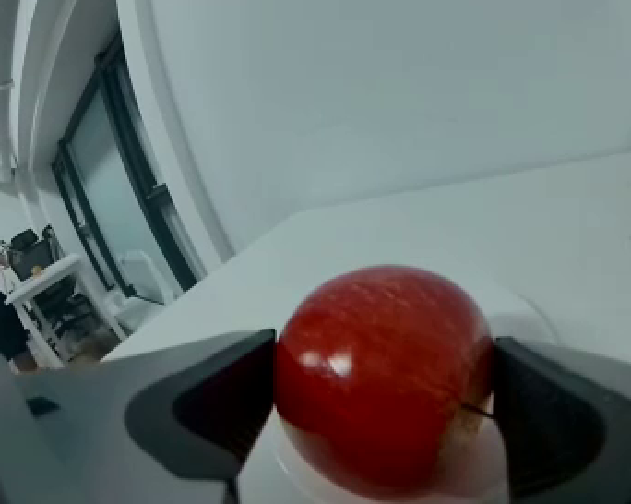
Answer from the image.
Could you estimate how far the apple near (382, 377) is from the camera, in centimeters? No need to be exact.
That's 8 cm.
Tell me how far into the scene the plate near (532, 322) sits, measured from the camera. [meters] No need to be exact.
0.14 m, roughly.
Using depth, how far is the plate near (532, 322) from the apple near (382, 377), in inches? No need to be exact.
I get 5 in.
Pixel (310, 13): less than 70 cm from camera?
yes
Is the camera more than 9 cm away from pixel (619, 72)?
yes
